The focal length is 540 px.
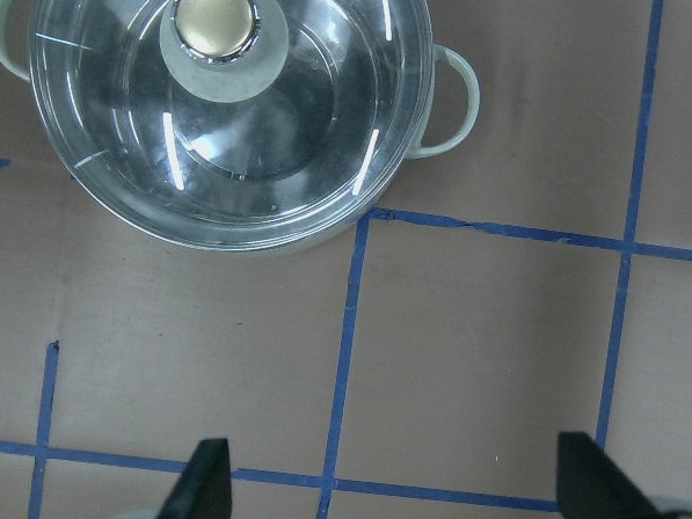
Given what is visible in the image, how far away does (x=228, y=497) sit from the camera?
14.7 cm

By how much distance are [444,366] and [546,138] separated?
218 millimetres

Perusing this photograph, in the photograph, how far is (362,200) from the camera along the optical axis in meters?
0.33

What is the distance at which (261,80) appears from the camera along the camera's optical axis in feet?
0.94

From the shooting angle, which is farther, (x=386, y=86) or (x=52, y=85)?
(x=386, y=86)

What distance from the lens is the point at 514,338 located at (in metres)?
0.47

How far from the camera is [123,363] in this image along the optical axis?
45.9cm

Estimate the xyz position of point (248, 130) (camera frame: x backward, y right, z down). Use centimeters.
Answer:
(-41.6, -7.5, -10.0)

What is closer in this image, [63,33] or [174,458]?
[63,33]

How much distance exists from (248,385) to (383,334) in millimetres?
123

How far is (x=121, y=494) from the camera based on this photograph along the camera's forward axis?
0.46 m

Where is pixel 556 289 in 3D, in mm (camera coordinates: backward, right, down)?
(-472, 185, 26)

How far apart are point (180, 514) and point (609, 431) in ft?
1.52

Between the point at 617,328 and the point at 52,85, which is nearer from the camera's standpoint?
the point at 52,85

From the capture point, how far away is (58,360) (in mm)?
456

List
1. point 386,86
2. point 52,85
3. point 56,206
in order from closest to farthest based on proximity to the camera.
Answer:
point 52,85
point 386,86
point 56,206

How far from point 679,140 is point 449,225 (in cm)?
22.0

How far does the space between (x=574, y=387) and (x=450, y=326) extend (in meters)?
0.12

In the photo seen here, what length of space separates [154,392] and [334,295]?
173mm

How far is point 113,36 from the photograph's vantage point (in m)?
0.35

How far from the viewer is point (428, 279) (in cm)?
46.7

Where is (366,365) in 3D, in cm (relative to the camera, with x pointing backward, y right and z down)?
(-46.7, 1.8, 9.2)

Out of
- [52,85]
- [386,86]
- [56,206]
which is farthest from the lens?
[56,206]
